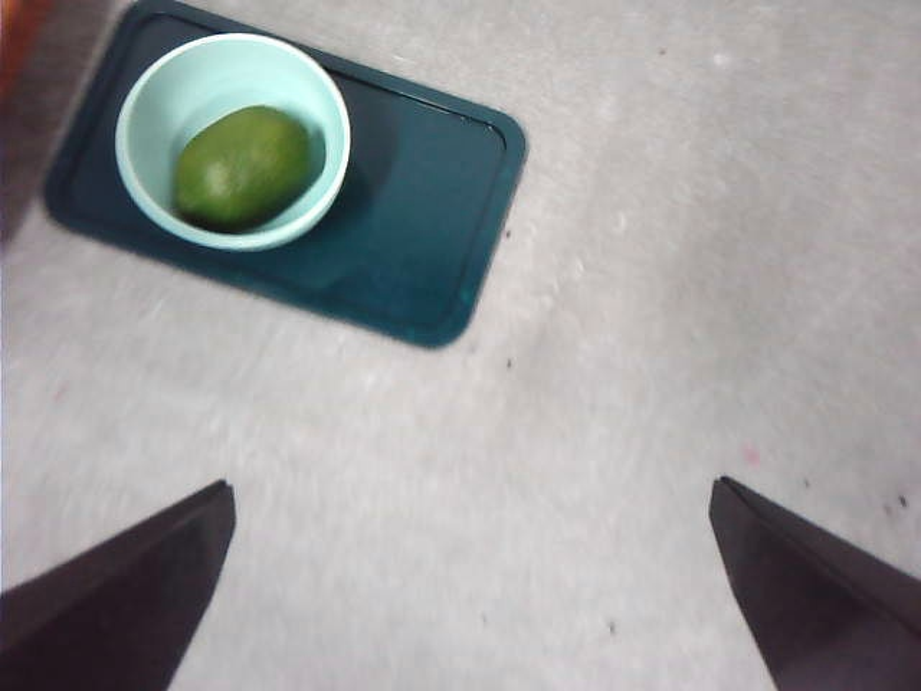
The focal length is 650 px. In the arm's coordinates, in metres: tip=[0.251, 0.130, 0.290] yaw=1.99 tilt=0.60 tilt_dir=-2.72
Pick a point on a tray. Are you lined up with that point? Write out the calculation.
Tray: pixel (418, 218)
Where the gripper would land if it went straight down: (467, 494)
Offset right in the image ~ -0.033 m
Offset up in the image ~ 0.169 m
Image right, in the arm's axes = (cos(yaw), sin(yaw)) = (cos(1.99), sin(1.99)) = (-0.407, 0.913)
Image up, in the arm's axes = (-sin(yaw), cos(yaw)) = (-0.913, -0.407)
Move = offset right * image right + offset up * image up = -0.033 * (-0.407, 0.913) + 0.169 * (-0.913, -0.407) = (-0.141, -0.099) m
Goal = tip + move = (0.251, 0.130) + (-0.141, -0.099) = (0.110, 0.031) m
Distance to move = sqrt((-0.141)**2 + (-0.099)**2) = 0.172 m
Lined up (within 0.02 m)? 0.172 >= 0.02, so no
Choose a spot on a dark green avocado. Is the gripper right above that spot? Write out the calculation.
Dark green avocado: pixel (242, 164)
Where the gripper would land if it went straight down: (467, 494)
Offset right in the image ~ -0.123 m
Offset up in the image ~ 0.171 m
Image right, in the arm's axes = (cos(yaw), sin(yaw)) = (cos(1.99), sin(1.99)) = (-0.407, 0.913)
Image up, in the arm's axes = (-sin(yaw), cos(yaw)) = (-0.913, -0.407)
Move = offset right * image right + offset up * image up = -0.123 * (-0.407, 0.913) + 0.171 * (-0.913, -0.407) = (-0.106, -0.182) m
Goal = tip + move = (0.251, 0.130) + (-0.106, -0.182) = (0.145, -0.052) m
Distance to move = sqrt((-0.106)**2 + (-0.182)**2) = 0.211 m
Lined up (within 0.02 m)? 0.211 >= 0.02, so no
